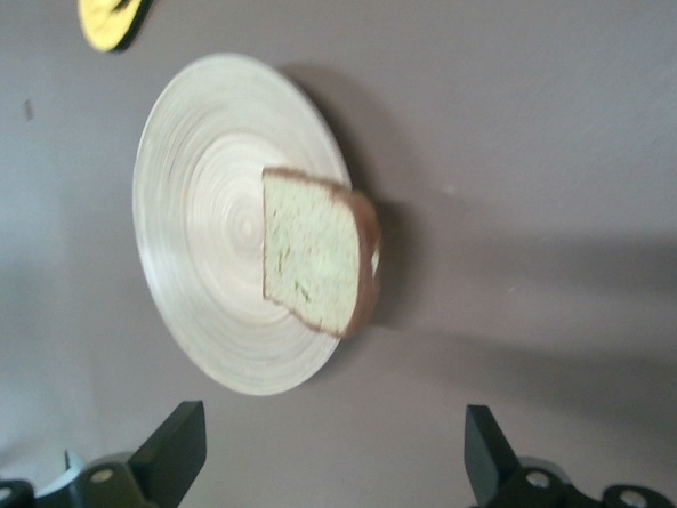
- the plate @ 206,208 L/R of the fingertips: left
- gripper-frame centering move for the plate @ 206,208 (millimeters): left 148, up 74
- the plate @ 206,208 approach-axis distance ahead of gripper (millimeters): 288
